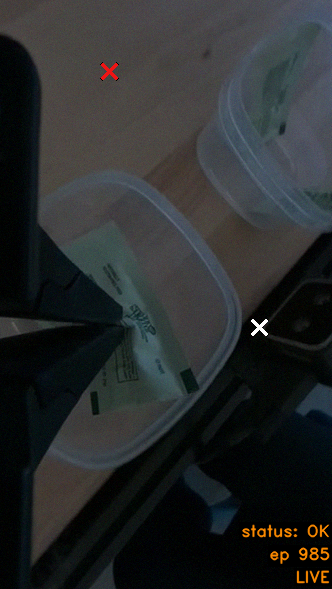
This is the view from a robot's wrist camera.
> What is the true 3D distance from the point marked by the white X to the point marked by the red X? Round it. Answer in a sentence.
The actual distance between the point marked by the white X and the point marked by the red X is close to 16 cm.
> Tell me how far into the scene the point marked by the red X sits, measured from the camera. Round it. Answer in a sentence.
The z-distance from the camera to the point marked by the red X is 17 cm.
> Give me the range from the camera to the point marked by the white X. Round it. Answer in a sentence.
The scene depth at the point marked by the white X is 19 cm.
